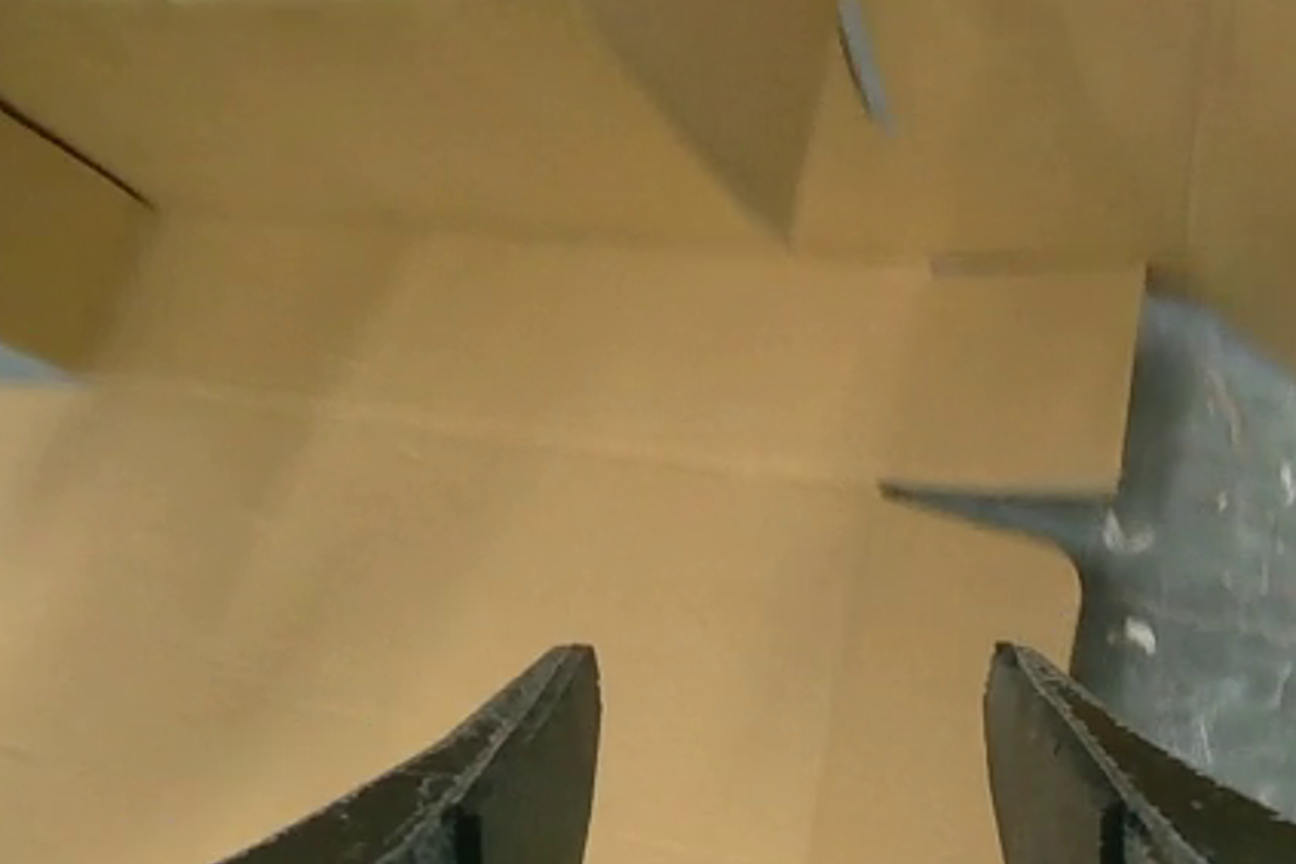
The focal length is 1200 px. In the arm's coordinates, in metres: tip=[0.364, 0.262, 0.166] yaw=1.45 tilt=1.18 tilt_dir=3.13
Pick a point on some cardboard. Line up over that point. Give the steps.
Cardboard: at (154, 605)
Spot straight below the gripper: (940, 773)
Gap right in the image ≈ -0.231 m
Gap up in the image ≈ 0.056 m
Image right, in the arm's axes = (cos(yaw), sin(yaw)) = (cos(1.45), sin(1.45)) = (0.121, 0.993)
Image up, in the arm's axes = (-sin(yaw), cos(yaw)) = (-0.993, 0.121)
Move = gap right * image right + gap up * image up = -0.231 * (0.121, 0.993) + 0.056 * (-0.993, 0.121) = (-0.084, -0.223) m
Goal = tip + move = (0.364, 0.262) + (-0.084, -0.223) = (0.280, 0.039) m
Length of the move = sqrt((-0.084)^2 + (-0.223)^2) = 0.238 m
Lined up before moving (within 0.02 m)? 0.238 >= 0.02, so no
